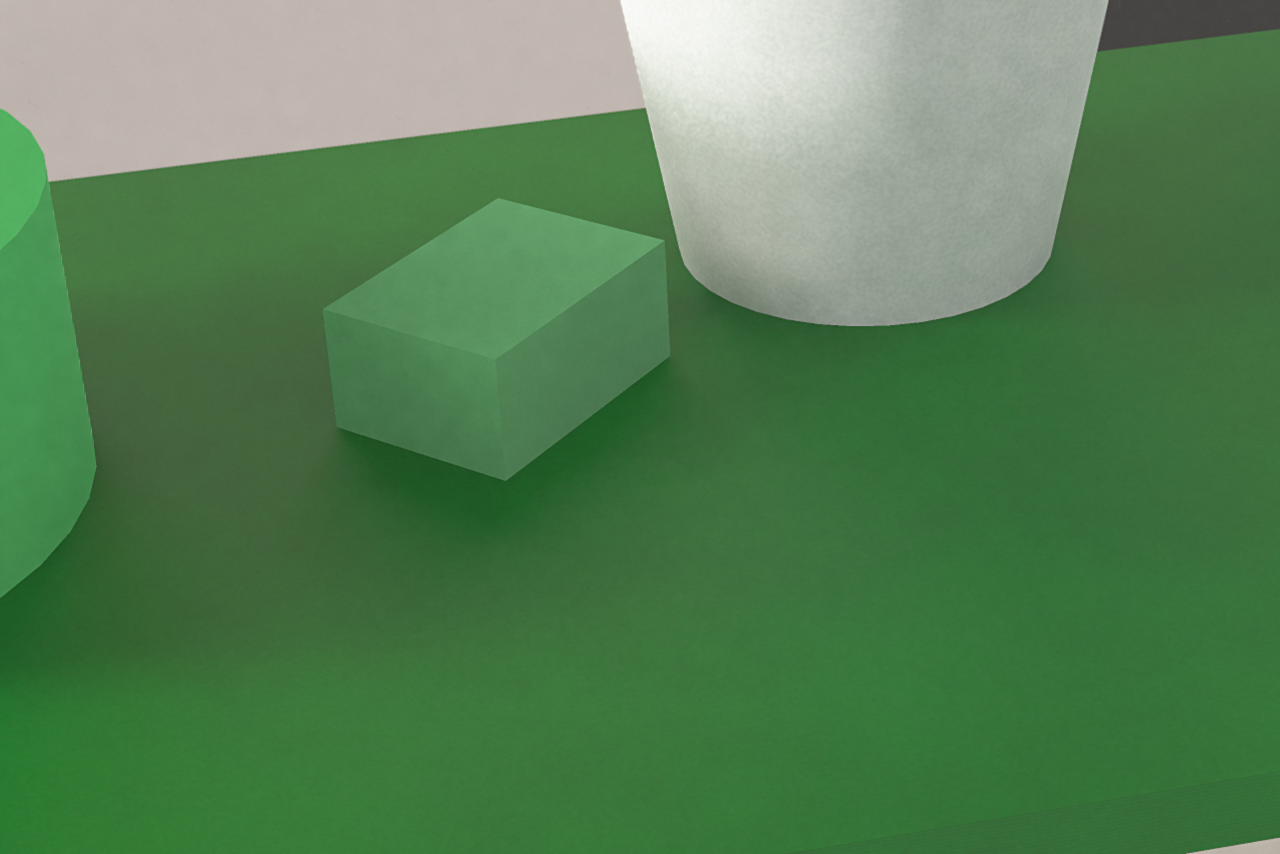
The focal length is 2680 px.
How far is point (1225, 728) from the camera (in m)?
0.337
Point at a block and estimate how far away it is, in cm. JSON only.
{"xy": [498, 336], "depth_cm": 39.3}
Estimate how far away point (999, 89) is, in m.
0.410
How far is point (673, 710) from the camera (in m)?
0.345
